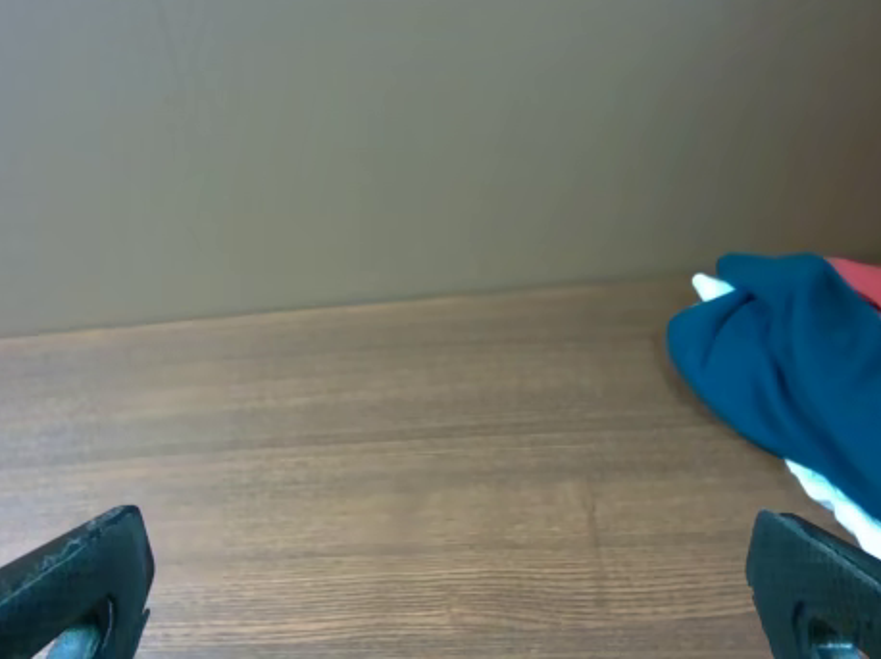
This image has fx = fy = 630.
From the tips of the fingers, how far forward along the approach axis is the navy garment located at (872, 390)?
0.234 metres
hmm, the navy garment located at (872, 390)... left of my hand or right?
right
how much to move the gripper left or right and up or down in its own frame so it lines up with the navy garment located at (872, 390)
0.233 metres right, then 0.117 metres down
